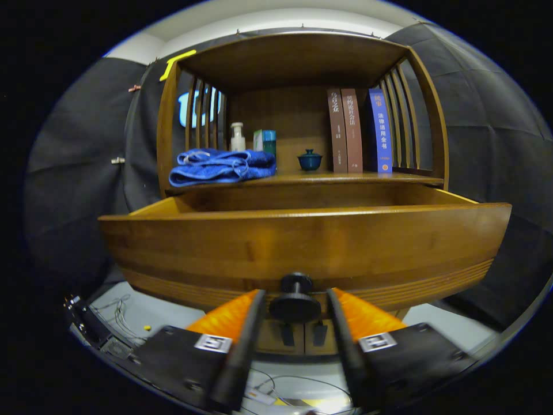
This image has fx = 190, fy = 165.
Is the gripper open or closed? Open
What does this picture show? A fisheye view of a gripper in front of a wooden cabinet with a drawer pulled out and a shelf above it holding books, a folded blue cloth and a few small items.
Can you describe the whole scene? A wooden cabinet with slatted sides stands in front of dark fabric hangings, with its wide drawer pulled out towards the camera. On the shelf above are a folded blue cloth, a pump bottle, a small dark teal lidded pot and three upright books. A gripper with orange and black parts reaches in from the bottom, near the drawer's round black knob.
Of the blue towel at (220, 166) and the point at (161, 308), which one is farther from the camera? Answer in a sentence. That's the point at (161, 308).
